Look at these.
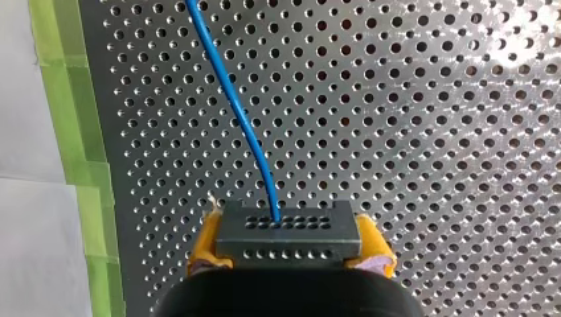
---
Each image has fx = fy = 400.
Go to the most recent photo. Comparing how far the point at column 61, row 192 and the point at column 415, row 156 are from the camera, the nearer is the point at column 415, row 156.
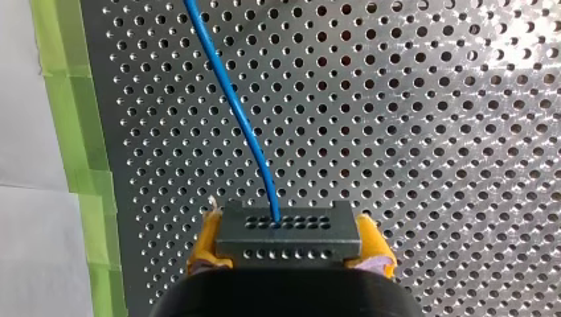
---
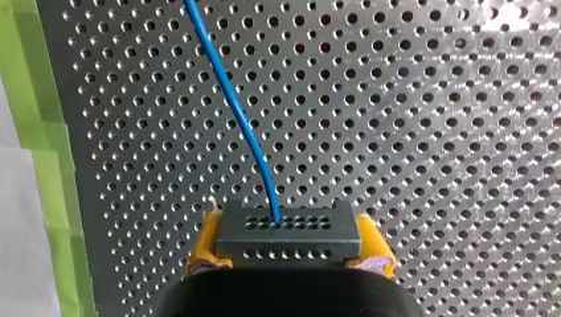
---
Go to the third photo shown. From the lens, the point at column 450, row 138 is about 32.5 centimetres away.
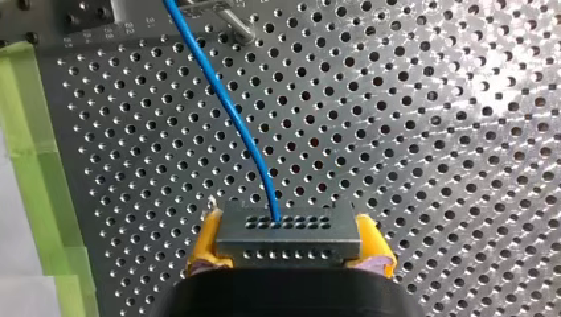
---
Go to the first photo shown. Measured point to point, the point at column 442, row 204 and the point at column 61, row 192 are 38.1 centimetres apart.
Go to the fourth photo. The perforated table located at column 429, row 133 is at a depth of 32.9 centimetres.
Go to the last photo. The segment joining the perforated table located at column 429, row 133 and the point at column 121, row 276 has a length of 31.1 centimetres.
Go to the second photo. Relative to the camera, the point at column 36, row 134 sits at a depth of 40.3 centimetres.
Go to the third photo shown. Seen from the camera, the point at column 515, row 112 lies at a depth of 31.3 centimetres.
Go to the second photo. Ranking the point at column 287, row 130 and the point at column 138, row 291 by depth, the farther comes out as the point at column 138, row 291.
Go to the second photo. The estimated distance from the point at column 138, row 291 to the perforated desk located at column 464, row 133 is 37.2 centimetres.
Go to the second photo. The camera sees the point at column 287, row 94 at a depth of 35.3 centimetres.
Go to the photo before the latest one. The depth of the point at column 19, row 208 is 40.4 centimetres.
